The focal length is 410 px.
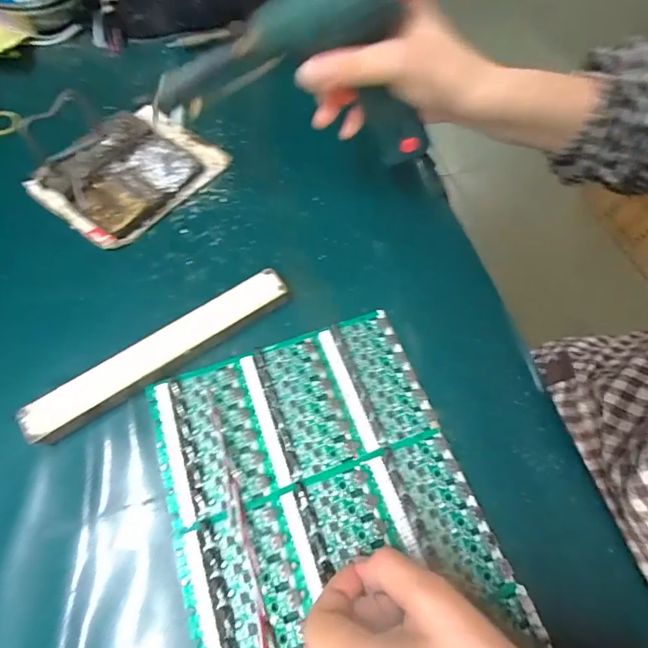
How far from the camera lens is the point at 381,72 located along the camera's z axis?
256 mm

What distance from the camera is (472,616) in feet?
0.618

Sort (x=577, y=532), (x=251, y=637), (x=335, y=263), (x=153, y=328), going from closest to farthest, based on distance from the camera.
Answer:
(x=251, y=637)
(x=577, y=532)
(x=153, y=328)
(x=335, y=263)

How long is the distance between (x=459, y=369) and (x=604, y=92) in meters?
0.219

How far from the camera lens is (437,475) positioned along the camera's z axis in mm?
277

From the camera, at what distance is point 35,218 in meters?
0.363

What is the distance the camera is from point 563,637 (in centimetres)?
23.8

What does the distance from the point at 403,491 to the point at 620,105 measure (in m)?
0.301

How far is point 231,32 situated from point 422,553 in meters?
0.555

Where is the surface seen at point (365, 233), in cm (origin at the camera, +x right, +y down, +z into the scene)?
(3.8, -8.3, 37.2)

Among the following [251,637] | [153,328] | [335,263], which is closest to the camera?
[251,637]

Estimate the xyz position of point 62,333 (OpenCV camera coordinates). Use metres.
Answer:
(-0.208, 0.007, 0.323)

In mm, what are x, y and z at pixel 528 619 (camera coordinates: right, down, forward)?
(122, 175, 241)

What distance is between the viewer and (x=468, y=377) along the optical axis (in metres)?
0.311

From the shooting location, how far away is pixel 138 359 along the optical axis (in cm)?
28.9

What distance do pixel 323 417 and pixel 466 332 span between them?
0.136 metres

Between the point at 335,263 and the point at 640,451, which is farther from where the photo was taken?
the point at 335,263

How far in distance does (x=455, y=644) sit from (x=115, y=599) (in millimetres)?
199

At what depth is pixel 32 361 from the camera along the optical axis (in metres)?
0.314

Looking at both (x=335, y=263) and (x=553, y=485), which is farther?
(x=335, y=263)

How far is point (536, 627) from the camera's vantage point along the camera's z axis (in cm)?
23.9

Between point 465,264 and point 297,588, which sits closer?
point 297,588

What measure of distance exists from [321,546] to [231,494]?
0.218 ft
